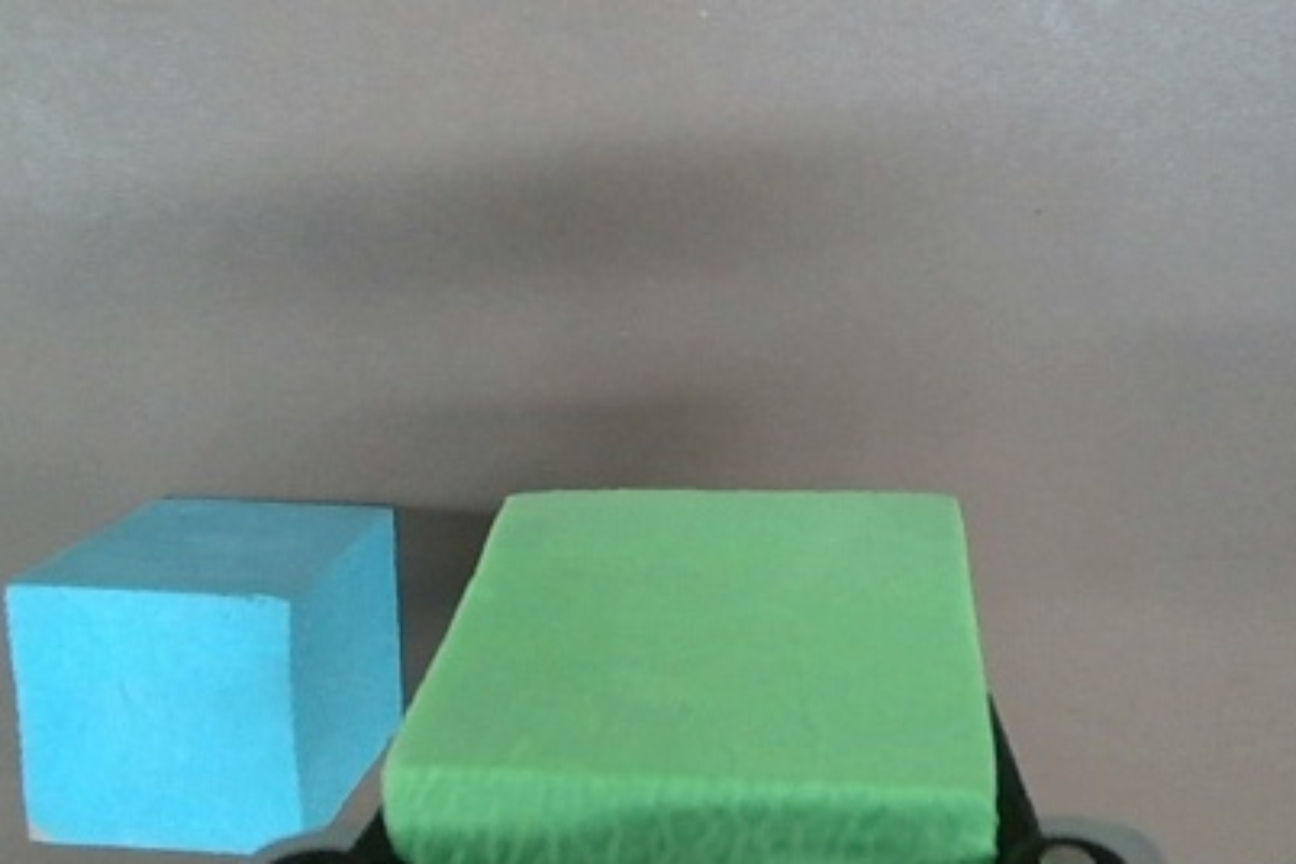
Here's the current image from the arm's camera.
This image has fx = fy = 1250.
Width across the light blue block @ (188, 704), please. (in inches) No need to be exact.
approximately 3 inches
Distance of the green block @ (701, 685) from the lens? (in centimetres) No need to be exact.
approximately 13 centimetres
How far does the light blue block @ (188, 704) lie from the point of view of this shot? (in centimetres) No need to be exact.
approximately 26 centimetres
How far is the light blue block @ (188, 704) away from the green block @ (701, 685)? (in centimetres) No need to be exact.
approximately 18 centimetres
